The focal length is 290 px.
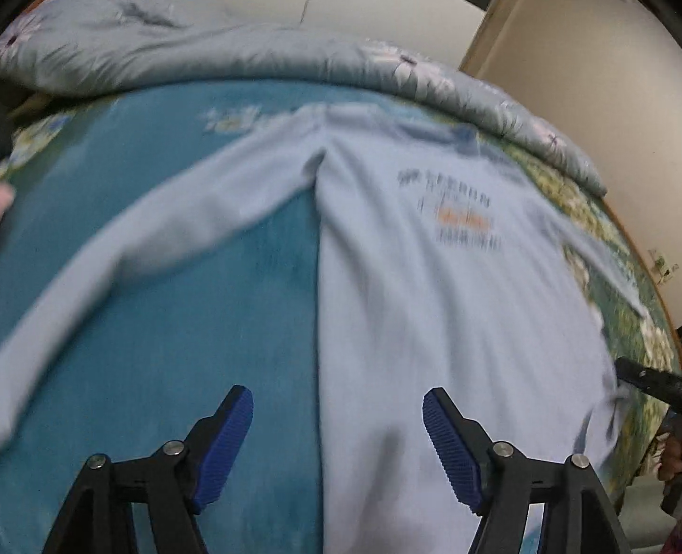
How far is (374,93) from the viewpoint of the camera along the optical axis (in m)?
0.445

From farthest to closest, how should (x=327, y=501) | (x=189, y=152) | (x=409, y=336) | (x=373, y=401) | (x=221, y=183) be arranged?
(x=189, y=152) > (x=221, y=183) > (x=409, y=336) > (x=373, y=401) > (x=327, y=501)

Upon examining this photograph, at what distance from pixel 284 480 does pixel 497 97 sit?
790 mm

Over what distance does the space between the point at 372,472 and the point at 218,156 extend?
8.97 inches

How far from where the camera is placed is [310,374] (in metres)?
0.131

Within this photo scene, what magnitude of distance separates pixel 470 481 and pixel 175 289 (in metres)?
0.161

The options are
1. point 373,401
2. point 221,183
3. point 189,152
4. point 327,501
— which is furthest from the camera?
point 189,152

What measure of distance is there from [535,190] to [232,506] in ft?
1.678

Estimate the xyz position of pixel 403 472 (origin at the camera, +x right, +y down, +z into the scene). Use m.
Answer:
(0.029, 0.086, 0.106)

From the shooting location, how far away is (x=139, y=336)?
4.73 inches

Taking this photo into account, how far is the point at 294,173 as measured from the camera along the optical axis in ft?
0.716

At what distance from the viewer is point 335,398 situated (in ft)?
0.404

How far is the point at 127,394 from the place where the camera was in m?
0.100

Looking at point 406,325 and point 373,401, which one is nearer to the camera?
point 373,401

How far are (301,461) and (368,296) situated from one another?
0.094 meters

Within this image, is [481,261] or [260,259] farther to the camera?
[481,261]

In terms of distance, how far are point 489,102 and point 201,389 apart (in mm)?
703

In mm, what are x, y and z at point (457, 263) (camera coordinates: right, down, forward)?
(83, -11, 197)

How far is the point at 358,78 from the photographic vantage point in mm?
436

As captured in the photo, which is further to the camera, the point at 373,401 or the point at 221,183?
the point at 221,183

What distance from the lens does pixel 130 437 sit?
0.089 metres

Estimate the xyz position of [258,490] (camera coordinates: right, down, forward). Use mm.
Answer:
(-34, 86, 91)

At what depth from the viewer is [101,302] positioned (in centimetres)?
12.3
